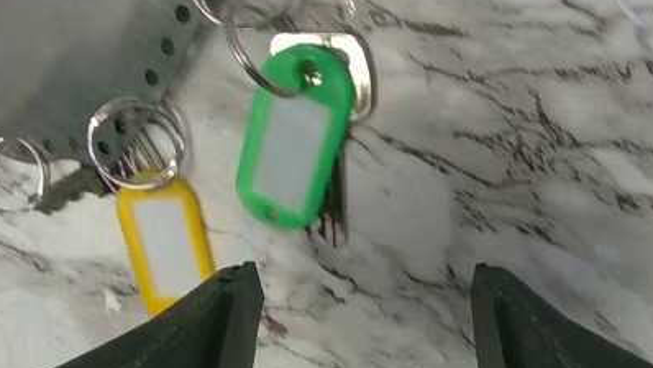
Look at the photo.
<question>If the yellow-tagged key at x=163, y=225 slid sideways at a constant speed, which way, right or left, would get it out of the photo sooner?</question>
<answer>Left.</answer>
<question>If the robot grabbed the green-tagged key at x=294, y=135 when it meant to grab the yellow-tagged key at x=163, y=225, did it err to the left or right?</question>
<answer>Right.</answer>
